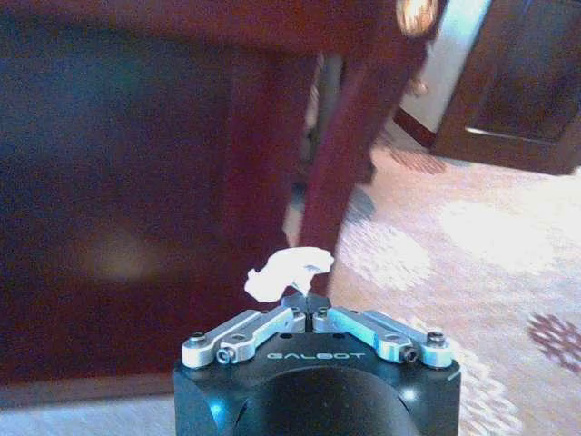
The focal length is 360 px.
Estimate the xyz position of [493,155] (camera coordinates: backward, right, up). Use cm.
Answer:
(-189.6, 111.0, 34.7)

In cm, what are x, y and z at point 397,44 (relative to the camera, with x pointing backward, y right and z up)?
(-36.2, 11.3, 18.1)

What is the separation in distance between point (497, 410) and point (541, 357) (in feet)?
0.822

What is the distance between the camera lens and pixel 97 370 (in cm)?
62.0

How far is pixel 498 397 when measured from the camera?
78.2 centimetres

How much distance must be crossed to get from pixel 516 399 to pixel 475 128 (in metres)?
1.423

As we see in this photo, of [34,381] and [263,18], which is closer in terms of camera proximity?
[263,18]

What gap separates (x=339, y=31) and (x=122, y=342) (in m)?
0.633

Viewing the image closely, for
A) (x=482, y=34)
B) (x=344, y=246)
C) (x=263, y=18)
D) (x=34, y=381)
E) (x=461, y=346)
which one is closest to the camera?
(x=263, y=18)

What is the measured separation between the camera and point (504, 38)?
157.4 centimetres

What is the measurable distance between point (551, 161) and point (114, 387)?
226.8 centimetres

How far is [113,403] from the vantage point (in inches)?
25.03

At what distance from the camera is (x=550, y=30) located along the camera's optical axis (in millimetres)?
1555

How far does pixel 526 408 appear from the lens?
0.776 m

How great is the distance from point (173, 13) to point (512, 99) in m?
1.926

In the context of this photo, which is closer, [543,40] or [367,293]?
[367,293]

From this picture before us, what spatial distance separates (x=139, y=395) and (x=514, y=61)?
1.956 meters

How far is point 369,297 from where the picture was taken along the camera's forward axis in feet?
3.152

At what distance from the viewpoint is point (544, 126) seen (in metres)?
1.821

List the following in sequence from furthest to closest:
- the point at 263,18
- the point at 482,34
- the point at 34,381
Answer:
the point at 482,34
the point at 34,381
the point at 263,18

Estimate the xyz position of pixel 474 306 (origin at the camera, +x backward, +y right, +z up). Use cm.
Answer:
(-100.9, 53.6, -24.6)

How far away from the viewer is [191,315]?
0.727 meters

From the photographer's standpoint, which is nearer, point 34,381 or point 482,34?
point 34,381
